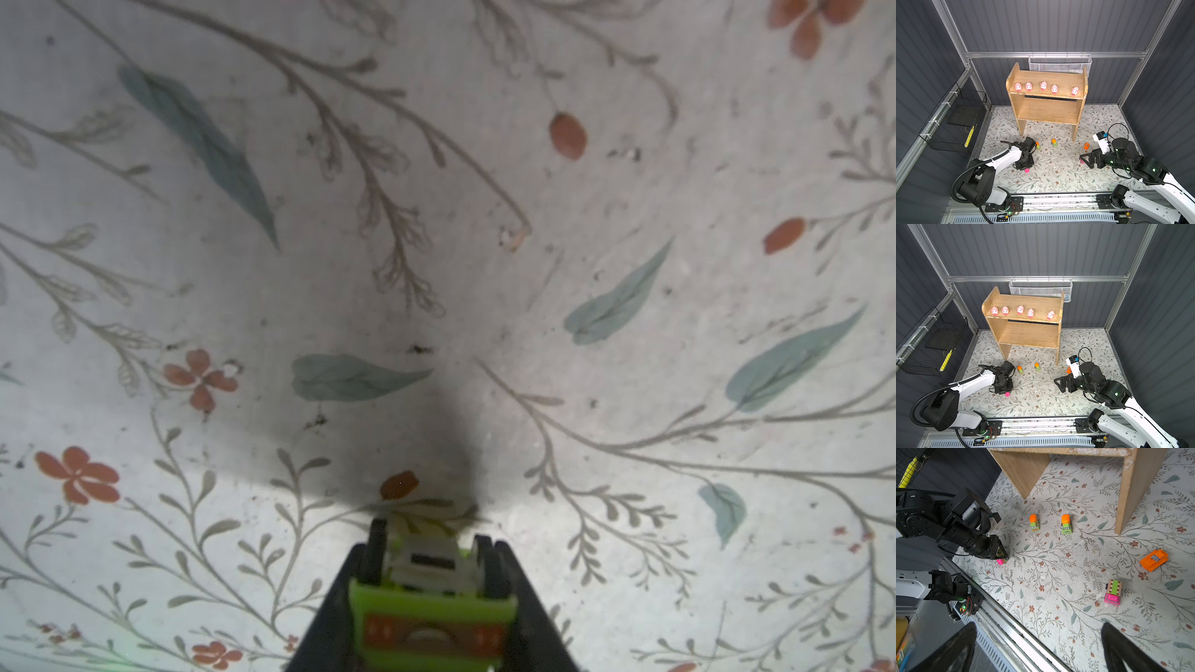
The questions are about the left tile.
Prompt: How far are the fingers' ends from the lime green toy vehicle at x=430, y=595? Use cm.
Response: 2.1 centimeters

